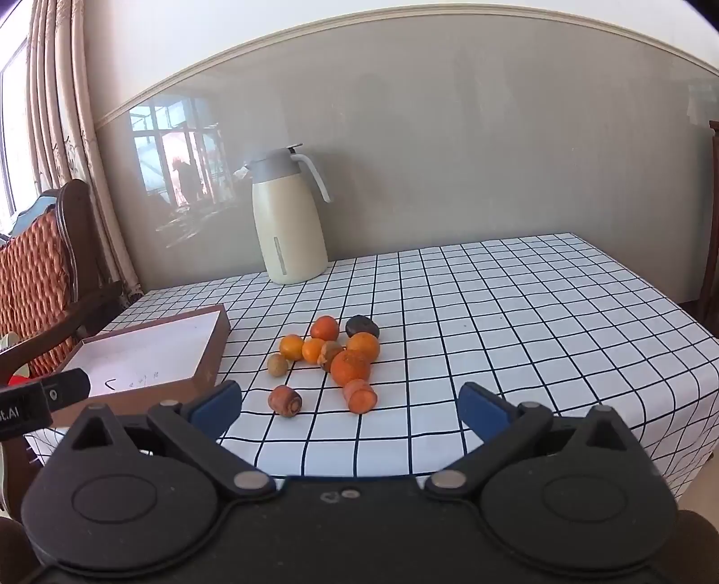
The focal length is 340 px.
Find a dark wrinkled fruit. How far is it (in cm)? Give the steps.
Position in the image: (358, 323)
Endpoints: (345, 325), (378, 327)
Size in pixels = sqrt((378 - 345)^2 + (327 - 325)^2) = 33 px
Physical size ≈ 4.2 cm
Depth = focal length * physical size / size in pixels = 340 * 4.2 / 33 = 43.3 cm
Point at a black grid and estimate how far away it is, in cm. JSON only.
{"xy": [543, 319], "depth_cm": 39.8}
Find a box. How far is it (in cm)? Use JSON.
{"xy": [168, 357], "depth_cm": 48.0}
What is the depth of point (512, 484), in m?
0.052
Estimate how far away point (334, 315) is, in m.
0.528
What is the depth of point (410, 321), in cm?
46.5
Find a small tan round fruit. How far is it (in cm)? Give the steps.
Position in the image: (330, 349)
Endpoints: (321, 366), (337, 342)
Size in pixels = sqrt((337 - 321)^2 + (366 - 342)^2) = 29 px
Physical size ≈ 3.4 cm
Depth = focal length * physical size / size in pixels = 340 * 3.4 / 29 = 39.9 cm
